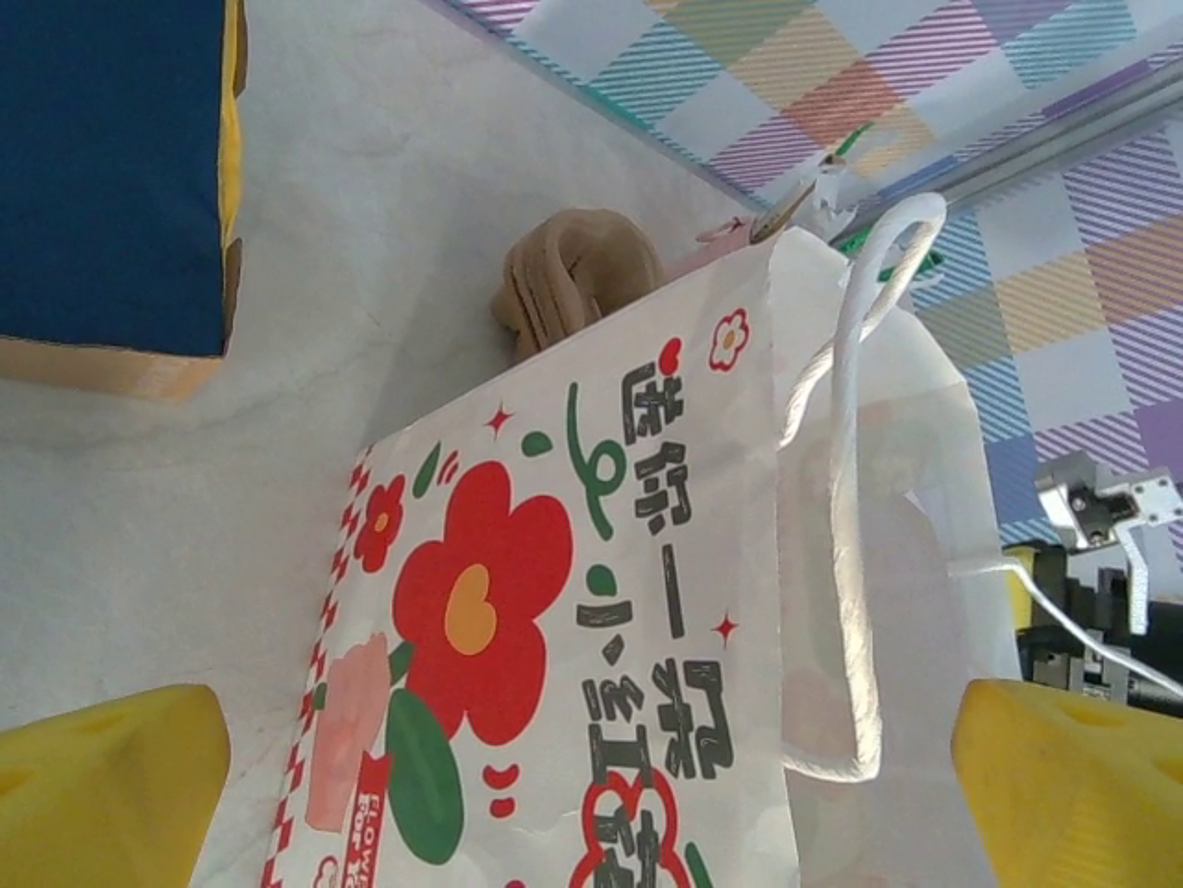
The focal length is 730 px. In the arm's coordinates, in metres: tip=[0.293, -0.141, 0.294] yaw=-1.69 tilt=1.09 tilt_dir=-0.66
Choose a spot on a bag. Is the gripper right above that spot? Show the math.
Bag: pixel (577, 559)
Going straight down, the gripper lands at: (71, 748)
Error right in the picture: about 0.076 m
Error up in the picture: about 0.049 m
Picture right, in the arm's axes = (cos(yaw), sin(yaw)) = (cos(-1.69), sin(-1.69)) = (-0.119, -0.993)
Picture up, in the arm's axes = (-sin(yaw), cos(yaw)) = (0.993, -0.119)
Move = error right * picture right + error up * picture up = 0.076 * (-0.119, -0.993) + 0.049 * (0.993, -0.119) = (0.040, -0.081) m
Goal = tip + move = (0.293, -0.141) + (0.040, -0.081) = (0.333, -0.222) m
Length of the move = sqrt(0.040^2 + (-0.081)^2) = 0.090 m
Lined up (within 0.02 m)? 0.090 >= 0.02, so no
